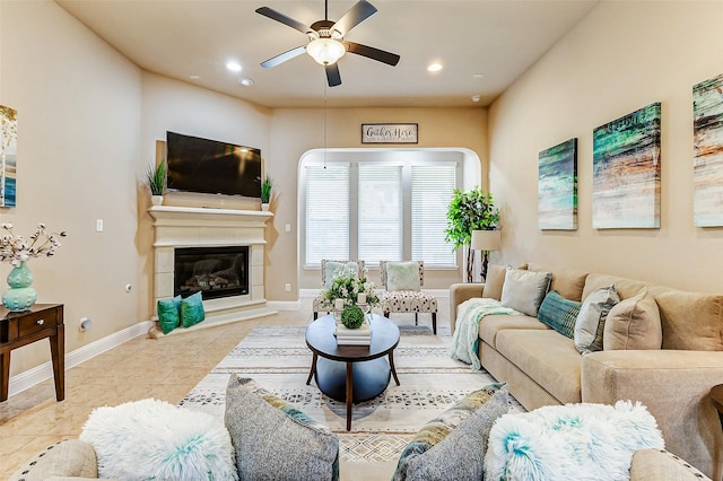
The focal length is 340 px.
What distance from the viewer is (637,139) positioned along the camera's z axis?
2.45 metres

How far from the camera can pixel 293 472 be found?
0.69 meters

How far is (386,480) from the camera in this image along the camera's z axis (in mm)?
983

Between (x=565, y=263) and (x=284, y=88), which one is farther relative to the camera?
(x=284, y=88)

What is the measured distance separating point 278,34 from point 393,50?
3.97ft

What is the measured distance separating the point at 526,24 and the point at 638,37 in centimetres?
100

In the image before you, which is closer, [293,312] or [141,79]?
[141,79]

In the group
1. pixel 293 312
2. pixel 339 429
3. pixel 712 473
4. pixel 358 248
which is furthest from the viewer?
pixel 358 248

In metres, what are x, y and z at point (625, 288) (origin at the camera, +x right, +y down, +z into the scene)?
(1.80, 0.33, 2.29)

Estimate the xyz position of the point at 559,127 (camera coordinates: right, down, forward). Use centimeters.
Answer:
(202, -116, 343)

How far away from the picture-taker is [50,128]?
9.66 feet

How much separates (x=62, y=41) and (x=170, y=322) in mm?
3014

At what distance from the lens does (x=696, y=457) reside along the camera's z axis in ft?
5.05

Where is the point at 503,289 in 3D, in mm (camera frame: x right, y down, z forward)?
(1422, 493, 3369)

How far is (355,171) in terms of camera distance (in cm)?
627

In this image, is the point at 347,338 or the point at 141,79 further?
the point at 141,79

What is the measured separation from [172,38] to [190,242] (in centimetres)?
237

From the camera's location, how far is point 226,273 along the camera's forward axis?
5004 millimetres

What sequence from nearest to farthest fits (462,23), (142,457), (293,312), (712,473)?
(142,457)
(712,473)
(462,23)
(293,312)

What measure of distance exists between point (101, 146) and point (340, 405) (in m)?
3.58

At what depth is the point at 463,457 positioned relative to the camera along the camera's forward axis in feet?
2.33

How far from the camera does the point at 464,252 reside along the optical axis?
5.95 metres

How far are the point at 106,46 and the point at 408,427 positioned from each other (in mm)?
4704
